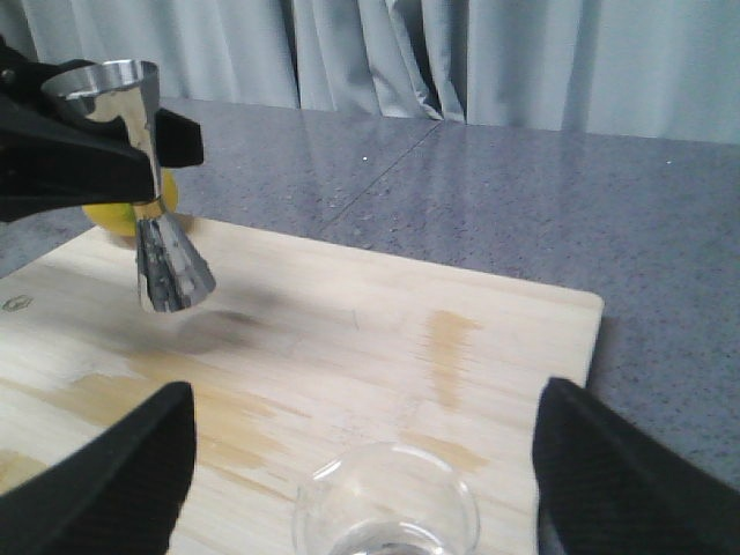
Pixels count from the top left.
Operator: From the camera, how far is the spot at x=286, y=213?
[A] 0.298 m [B] 1.283 m [C] 0.789 m [D] 0.485 m
Robot: [D] 0.485 m
Operator: Check: the spot at x=517, y=109 nearer than 2 m to camera?
[A] Yes [B] No
Robot: [A] Yes
Operator: From the camera, how far is the spot at x=449, y=306?
[A] 0.571 m [B] 1.750 m [C] 1.000 m [D] 0.326 m
Robot: [D] 0.326 m
Operator: Tell me which of the spot at x=368, y=259 and the spot at x=604, y=73 sits nearer to the lens.
[A] the spot at x=604, y=73 [B] the spot at x=368, y=259
Robot: [B] the spot at x=368, y=259
Operator: Along the viewing direction, how far away is the spot at x=467, y=264?
[A] 0.666 m [B] 0.397 m
Robot: [B] 0.397 m
Operator: How far away from the viewer does the spot at x=163, y=52 sit?
[A] 0.813 m [B] 1.241 m [C] 0.533 m
Robot: [A] 0.813 m
Operator: Distance between the spot at x=368, y=259 and the spot at x=467, y=264 please
[A] 0.073 m [B] 0.136 m [C] 0.255 m
Robot: [A] 0.073 m
